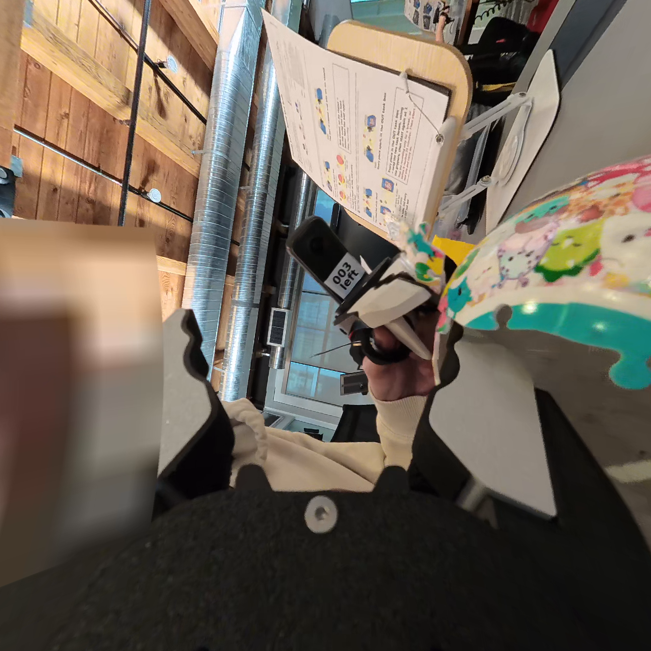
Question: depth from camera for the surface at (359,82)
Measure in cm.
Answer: approximately 40.1 cm

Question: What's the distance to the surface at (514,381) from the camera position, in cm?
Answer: approximately 8.3 cm

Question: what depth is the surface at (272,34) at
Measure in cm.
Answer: approximately 50.4 cm

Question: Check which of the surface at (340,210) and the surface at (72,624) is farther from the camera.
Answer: the surface at (340,210)

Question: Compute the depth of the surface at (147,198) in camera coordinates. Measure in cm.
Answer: approximately 266.0 cm

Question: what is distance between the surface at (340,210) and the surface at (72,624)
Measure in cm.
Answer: approximately 442.9 cm

